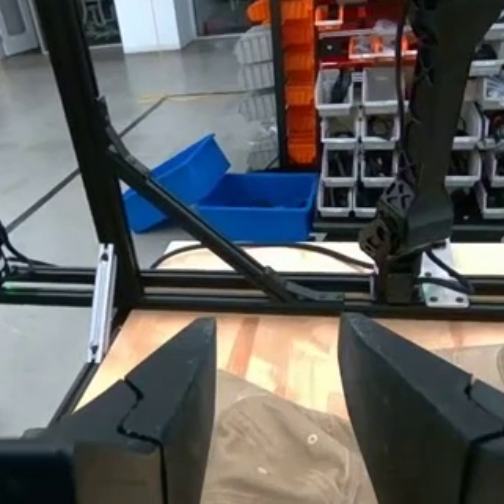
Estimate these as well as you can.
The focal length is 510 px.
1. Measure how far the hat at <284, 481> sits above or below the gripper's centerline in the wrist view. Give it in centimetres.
down 25.6 centimetres
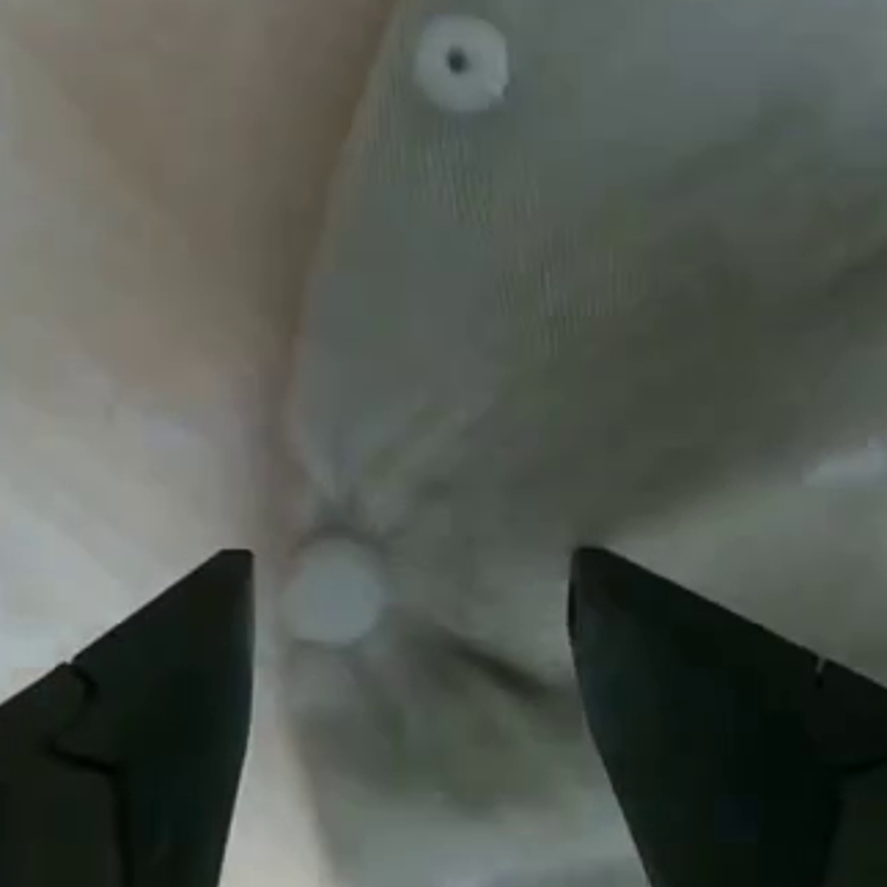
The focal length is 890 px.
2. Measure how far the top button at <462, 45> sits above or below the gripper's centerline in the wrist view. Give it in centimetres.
up 6.3 centimetres
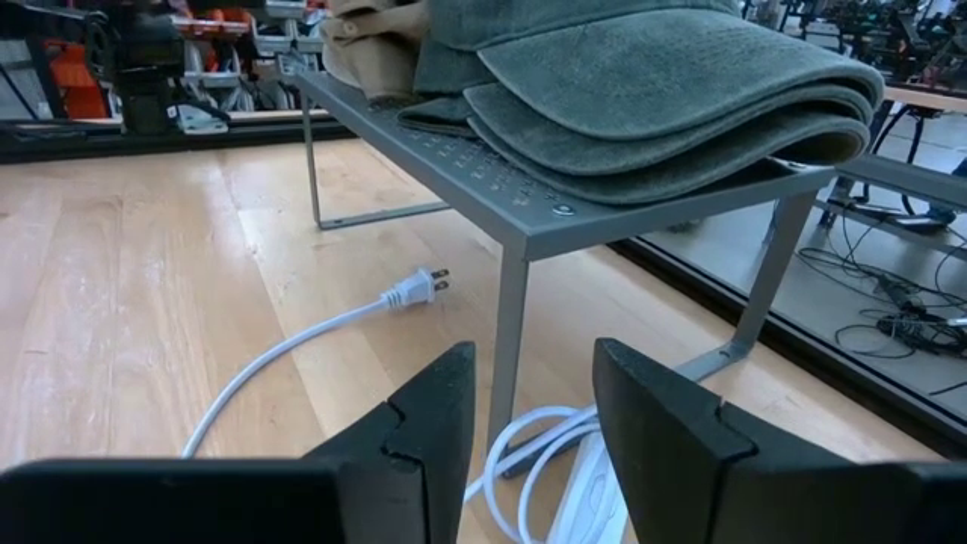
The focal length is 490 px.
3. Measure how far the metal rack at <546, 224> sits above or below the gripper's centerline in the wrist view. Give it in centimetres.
up 1.0 centimetres
